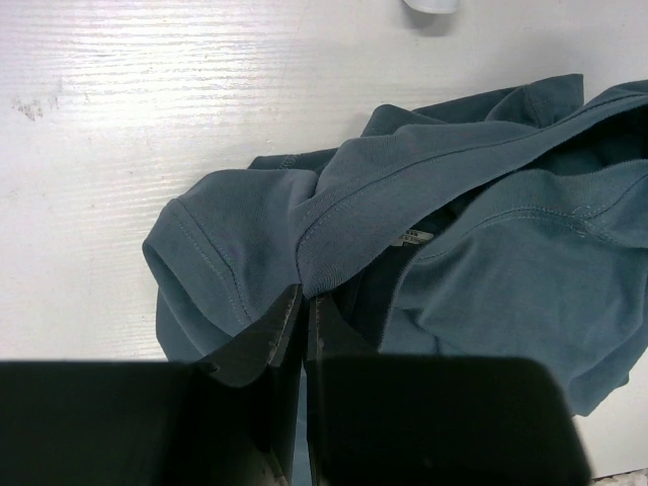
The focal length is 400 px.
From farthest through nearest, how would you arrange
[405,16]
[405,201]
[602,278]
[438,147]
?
[405,16]
[602,278]
[438,147]
[405,201]

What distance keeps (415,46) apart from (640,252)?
0.583ft

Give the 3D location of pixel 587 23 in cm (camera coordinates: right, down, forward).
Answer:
(17.6, -14.8, 25.7)

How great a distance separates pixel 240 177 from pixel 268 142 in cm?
5.2

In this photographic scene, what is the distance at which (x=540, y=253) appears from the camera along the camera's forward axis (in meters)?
0.214

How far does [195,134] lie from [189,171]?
0.023m

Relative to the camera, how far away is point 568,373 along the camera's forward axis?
22.6 centimetres

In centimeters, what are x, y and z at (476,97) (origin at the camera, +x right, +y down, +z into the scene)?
(10.1, -9.8, 25.4)

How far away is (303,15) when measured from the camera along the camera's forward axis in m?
0.232

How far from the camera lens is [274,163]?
9.46 inches

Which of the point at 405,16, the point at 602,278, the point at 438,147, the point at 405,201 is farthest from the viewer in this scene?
the point at 405,16

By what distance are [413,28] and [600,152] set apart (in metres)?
0.129

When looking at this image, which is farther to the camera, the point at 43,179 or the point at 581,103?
the point at 581,103

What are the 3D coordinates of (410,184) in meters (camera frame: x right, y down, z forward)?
(0.037, -0.026, 0.160)

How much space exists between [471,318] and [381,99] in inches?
5.61

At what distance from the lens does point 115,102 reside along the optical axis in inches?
8.92

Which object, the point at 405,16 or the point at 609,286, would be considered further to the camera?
the point at 405,16

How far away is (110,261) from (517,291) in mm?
239

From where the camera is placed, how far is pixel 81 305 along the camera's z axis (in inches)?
9.69

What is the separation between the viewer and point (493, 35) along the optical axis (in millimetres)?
250

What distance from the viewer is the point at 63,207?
0.766 ft

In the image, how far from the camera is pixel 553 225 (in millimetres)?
210

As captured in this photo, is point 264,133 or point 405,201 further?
point 264,133
